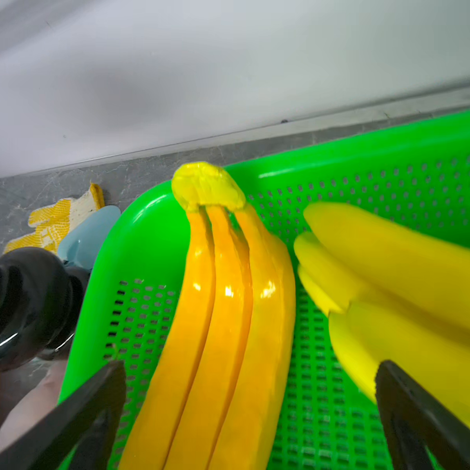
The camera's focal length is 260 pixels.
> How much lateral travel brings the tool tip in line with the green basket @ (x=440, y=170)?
Right by 10.9 cm
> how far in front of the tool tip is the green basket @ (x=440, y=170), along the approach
8.7 cm
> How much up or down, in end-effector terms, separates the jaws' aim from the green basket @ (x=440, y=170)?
Up by 4.8 cm
